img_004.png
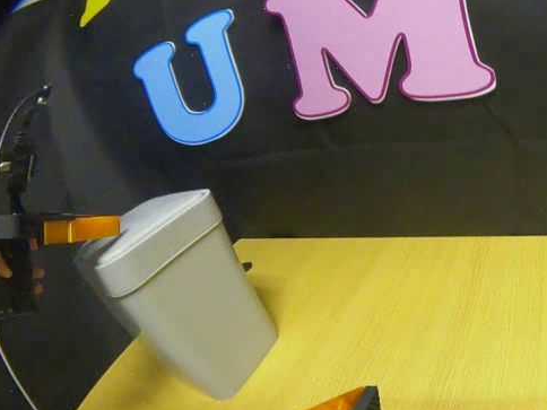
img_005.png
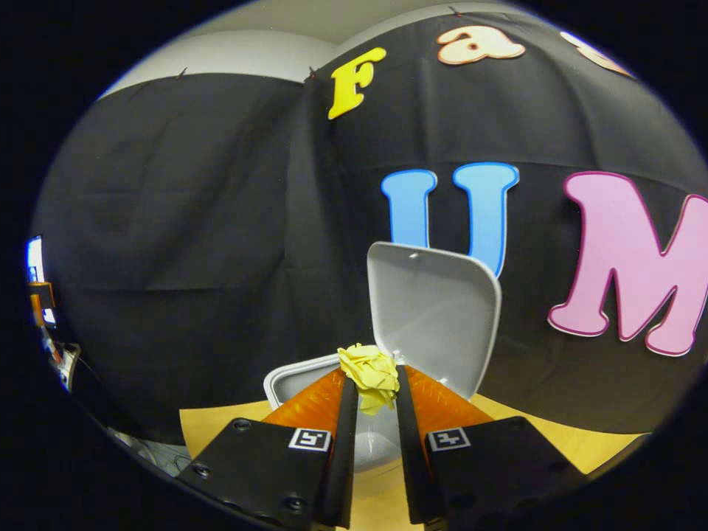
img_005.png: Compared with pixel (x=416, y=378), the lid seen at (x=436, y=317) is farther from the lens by 10.0 centimeters.
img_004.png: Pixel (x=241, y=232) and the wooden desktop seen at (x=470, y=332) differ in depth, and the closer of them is the wooden desktop seen at (x=470, y=332).
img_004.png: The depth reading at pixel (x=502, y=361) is 34.7 centimeters.
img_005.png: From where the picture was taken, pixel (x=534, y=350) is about 32.3 centimeters away.
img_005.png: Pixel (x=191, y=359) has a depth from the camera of 83.3 centimeters.
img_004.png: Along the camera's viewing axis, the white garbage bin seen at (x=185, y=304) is 47.6 centimeters out.
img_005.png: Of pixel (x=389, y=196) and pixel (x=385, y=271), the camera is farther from pixel (x=389, y=196).
